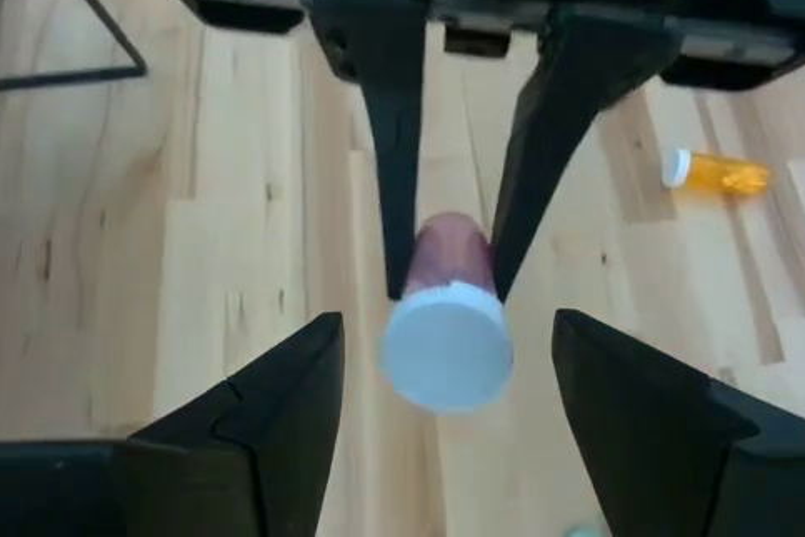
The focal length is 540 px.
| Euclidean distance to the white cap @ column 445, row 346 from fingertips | 0.6 centimeters |
